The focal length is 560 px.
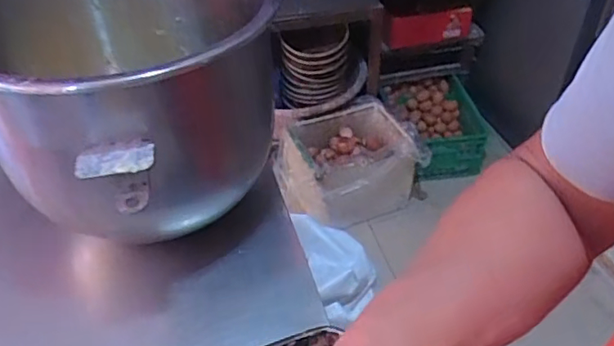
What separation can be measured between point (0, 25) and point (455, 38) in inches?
66.99

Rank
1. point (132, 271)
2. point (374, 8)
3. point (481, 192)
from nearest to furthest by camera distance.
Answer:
point (481, 192), point (132, 271), point (374, 8)

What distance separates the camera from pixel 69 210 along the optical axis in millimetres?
597

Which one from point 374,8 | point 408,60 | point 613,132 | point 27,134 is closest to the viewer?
point 613,132

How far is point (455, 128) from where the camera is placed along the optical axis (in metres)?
2.074

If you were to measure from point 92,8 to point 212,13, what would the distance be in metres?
0.151

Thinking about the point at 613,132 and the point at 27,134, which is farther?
the point at 27,134

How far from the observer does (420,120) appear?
2075 mm

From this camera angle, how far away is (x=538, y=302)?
1.059ft

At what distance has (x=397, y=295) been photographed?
0.286 meters

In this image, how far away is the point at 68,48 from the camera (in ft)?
2.515

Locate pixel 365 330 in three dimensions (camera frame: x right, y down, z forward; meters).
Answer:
(0.028, 0.074, 0.261)

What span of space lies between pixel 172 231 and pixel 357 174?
3.399 feet

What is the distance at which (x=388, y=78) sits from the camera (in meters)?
2.084

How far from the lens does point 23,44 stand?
74.9 centimetres

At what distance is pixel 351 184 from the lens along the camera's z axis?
1.628m

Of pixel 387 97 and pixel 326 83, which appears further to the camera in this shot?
pixel 387 97

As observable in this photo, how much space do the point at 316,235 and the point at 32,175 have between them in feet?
1.684

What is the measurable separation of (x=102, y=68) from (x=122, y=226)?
0.985ft

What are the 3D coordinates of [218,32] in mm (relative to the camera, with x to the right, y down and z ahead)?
(-122, -197, 785)

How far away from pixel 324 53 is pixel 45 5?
1175 mm

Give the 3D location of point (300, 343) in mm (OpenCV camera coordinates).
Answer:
(-6, 168, 553)
